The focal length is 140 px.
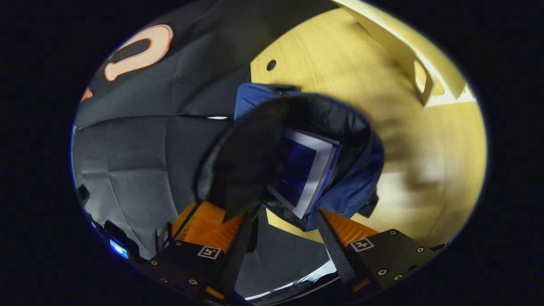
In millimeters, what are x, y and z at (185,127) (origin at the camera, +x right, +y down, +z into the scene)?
(-401, -136, 555)

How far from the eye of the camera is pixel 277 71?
1.182 ft

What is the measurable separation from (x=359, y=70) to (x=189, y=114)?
2.251 ft

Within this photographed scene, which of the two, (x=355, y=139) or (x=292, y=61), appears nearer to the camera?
(x=355, y=139)

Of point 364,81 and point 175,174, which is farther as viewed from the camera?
point 175,174

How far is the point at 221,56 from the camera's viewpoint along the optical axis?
0.349 meters

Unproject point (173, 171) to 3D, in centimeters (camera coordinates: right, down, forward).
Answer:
(-46.4, 9.5, 54.1)

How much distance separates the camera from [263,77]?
42.3 cm

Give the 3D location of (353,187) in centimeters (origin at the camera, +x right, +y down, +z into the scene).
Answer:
(14.7, 7.1, 21.9)

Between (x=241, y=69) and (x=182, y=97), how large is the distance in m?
0.288

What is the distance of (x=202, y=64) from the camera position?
1.144 ft

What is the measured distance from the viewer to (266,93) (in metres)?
0.268

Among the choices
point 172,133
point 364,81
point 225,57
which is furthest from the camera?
point 172,133

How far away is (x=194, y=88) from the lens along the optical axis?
0.464 m

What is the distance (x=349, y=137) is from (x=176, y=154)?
67.0 centimetres

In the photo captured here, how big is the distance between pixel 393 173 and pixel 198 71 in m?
0.652

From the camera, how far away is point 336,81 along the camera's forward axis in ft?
0.780

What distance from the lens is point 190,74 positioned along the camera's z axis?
0.373 metres

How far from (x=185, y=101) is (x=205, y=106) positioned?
10.5cm

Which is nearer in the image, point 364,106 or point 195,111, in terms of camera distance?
point 364,106

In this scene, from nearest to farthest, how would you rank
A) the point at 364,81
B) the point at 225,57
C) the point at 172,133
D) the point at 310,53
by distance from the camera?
the point at 364,81 → the point at 310,53 → the point at 225,57 → the point at 172,133

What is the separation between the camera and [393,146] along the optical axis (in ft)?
0.579

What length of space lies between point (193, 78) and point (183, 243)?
574 millimetres
